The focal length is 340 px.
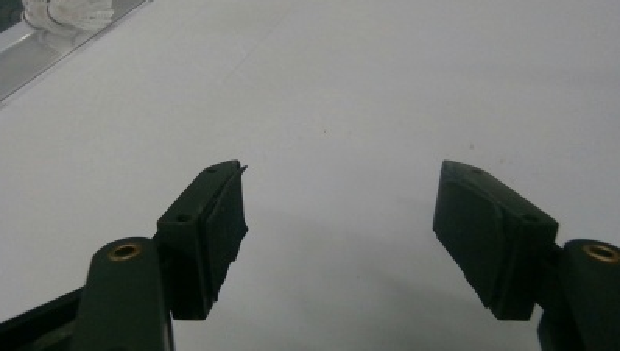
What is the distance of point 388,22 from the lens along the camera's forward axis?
0.250 meters

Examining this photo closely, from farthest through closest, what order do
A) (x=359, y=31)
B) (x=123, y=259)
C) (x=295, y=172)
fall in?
(x=359, y=31) → (x=295, y=172) → (x=123, y=259)

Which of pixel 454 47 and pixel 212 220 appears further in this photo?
pixel 454 47

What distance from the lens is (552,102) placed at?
16.1 cm

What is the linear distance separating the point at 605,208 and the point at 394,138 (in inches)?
3.40

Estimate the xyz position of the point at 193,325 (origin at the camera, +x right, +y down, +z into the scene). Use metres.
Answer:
(-0.044, 0.057, 0.129)

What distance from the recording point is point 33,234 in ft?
0.614

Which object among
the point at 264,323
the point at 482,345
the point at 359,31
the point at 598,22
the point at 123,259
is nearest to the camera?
the point at 123,259

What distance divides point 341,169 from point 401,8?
16.8 centimetres

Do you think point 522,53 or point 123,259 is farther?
point 522,53

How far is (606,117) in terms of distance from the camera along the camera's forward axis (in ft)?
0.484

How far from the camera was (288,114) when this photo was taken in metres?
0.204

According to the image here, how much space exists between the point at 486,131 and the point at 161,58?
0.911 feet

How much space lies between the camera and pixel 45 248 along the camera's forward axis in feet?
0.581

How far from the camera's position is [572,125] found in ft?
0.489

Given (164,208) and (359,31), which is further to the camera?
(359,31)

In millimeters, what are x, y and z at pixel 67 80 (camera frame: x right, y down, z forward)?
(-235, -92, 328)

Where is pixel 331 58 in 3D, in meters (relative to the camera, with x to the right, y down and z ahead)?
(0.015, -0.081, 0.236)

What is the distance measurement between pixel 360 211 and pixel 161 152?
134 mm

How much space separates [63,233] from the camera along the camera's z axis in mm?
182

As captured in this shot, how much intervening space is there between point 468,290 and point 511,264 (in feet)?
0.164

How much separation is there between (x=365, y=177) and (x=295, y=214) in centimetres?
3.7

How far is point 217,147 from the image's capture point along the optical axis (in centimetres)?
20.0
